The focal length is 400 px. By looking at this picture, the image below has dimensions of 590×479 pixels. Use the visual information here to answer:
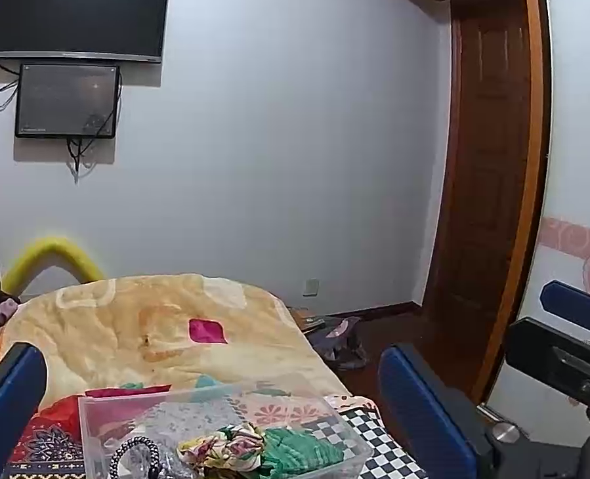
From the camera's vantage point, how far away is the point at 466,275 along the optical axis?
2.258 meters

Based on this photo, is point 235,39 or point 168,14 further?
point 235,39

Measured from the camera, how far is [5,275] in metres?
1.323

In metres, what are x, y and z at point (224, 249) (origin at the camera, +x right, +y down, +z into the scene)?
(-0.320, 0.044, 1.831)

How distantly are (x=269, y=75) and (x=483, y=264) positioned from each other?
5.076 feet

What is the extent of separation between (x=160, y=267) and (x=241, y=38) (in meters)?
1.081

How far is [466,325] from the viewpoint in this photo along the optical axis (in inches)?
87.89

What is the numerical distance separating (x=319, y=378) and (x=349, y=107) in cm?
154.3

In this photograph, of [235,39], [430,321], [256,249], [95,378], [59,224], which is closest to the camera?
[95,378]

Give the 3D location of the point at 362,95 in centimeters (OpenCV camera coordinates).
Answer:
(37.9, -75.0, 202.9)

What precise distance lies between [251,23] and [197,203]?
858mm

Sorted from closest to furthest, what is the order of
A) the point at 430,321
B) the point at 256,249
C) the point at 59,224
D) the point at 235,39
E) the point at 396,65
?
1. the point at 59,224
2. the point at 235,39
3. the point at 256,249
4. the point at 396,65
5. the point at 430,321

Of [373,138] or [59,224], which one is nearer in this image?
[59,224]

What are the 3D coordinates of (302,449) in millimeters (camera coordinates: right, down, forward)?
(15, 196, 344)

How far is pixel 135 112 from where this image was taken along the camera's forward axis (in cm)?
147.1

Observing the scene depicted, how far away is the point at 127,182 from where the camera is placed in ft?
4.999

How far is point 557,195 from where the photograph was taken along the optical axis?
1.214 m

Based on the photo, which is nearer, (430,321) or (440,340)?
(440,340)

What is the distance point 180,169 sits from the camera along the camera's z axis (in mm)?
1630

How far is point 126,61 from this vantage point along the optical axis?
4.430 ft

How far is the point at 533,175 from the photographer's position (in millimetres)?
1245

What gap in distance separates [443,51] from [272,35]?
1.241m

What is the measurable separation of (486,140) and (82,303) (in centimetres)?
215.8
